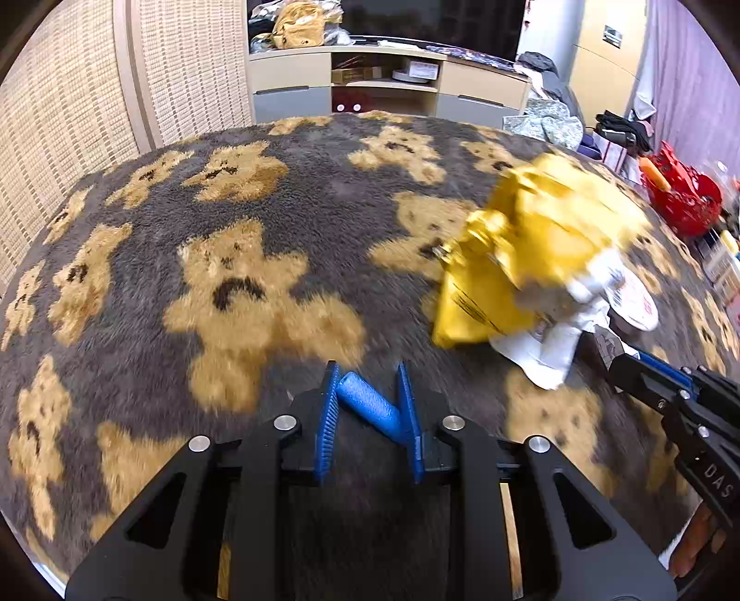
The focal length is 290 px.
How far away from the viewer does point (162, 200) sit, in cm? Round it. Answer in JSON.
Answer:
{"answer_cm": 21}
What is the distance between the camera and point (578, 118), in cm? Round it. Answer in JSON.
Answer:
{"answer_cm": 110}
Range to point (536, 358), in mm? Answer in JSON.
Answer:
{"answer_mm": 125}
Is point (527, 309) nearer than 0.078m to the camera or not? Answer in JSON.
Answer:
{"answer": false}
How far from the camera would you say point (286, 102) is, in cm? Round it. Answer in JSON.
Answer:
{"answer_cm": 106}
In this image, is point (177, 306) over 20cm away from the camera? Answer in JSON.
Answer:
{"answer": false}
